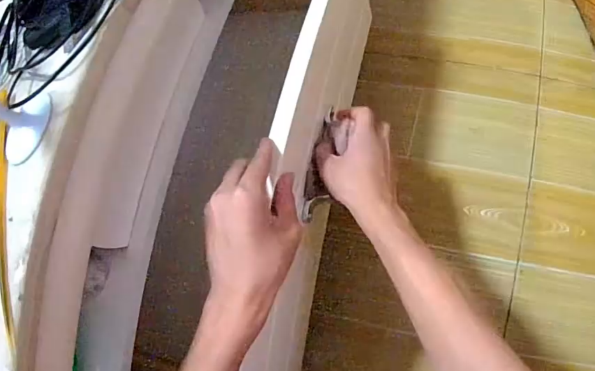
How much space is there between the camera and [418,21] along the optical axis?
0.76m

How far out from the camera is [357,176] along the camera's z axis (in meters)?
0.42

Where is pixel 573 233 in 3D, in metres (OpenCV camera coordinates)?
(0.399, 0.065, 0.531)

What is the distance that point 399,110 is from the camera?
719 millimetres

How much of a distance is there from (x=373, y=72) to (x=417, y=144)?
0.17 meters

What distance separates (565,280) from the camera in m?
0.52

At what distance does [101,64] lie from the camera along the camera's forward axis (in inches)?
11.20

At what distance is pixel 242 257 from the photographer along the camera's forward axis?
317 mm

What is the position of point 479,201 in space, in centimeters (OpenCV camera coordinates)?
(27.3, 2.1, 60.6)

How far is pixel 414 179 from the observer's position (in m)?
0.67

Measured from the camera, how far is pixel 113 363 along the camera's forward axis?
0.37 metres

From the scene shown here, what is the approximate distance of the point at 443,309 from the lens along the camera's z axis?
31.9cm

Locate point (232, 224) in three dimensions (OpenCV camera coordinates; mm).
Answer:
(-49, 28, 321)
